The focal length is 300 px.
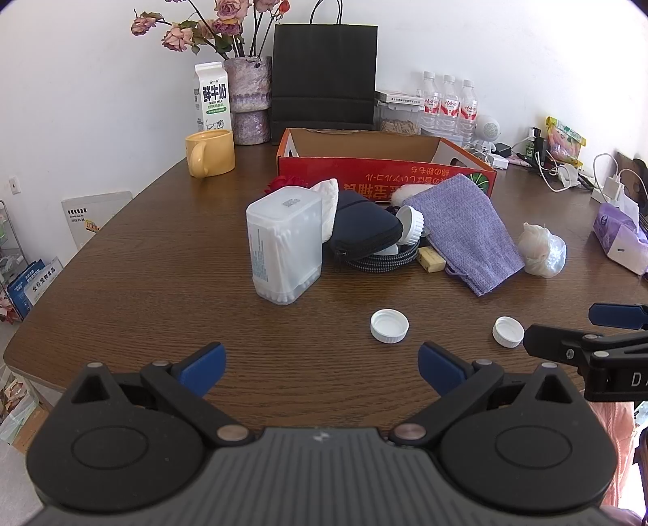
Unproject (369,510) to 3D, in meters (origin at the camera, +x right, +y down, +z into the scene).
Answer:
(0.008, 0.039, 0.037)

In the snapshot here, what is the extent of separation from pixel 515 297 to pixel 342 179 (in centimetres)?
26.0

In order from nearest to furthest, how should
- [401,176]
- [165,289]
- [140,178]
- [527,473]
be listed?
[527,473] → [165,289] → [401,176] → [140,178]

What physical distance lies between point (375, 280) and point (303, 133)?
397mm

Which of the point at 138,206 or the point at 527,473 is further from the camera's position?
the point at 138,206

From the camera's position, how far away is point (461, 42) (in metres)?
0.608

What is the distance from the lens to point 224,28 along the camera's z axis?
475 millimetres

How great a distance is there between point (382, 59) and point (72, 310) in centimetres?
86.5

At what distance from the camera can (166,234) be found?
1.148 ft

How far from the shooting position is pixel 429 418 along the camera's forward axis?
2.50 inches

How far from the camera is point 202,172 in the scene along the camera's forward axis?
481mm

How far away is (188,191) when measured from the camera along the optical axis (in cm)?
46.8

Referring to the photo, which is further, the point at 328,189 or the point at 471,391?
the point at 328,189

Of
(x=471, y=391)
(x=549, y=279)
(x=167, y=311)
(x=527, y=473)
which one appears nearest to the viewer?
(x=527, y=473)

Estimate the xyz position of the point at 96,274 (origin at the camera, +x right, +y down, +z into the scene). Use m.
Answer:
(-0.264, 0.004, 0.282)

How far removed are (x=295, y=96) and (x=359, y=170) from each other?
0.414 metres

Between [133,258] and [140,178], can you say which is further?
[140,178]

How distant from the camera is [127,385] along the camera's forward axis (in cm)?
7.7

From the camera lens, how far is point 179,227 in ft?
1.198

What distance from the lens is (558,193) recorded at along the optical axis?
0.585m

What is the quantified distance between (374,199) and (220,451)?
1.302ft

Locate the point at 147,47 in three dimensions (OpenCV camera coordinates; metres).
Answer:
(-0.531, -0.678, 0.611)

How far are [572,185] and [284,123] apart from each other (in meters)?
0.839
